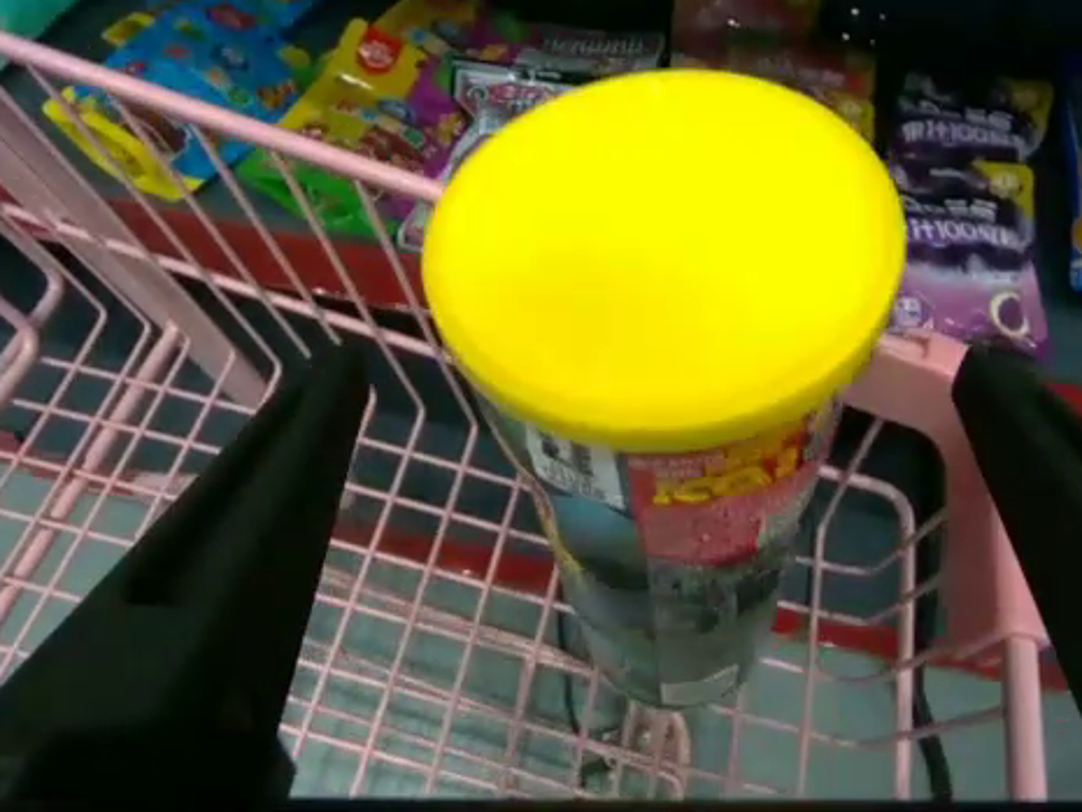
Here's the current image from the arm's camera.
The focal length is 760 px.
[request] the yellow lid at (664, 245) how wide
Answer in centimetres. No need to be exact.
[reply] 6 centimetres
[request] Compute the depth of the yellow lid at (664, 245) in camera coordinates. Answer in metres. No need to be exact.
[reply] 0.10 metres
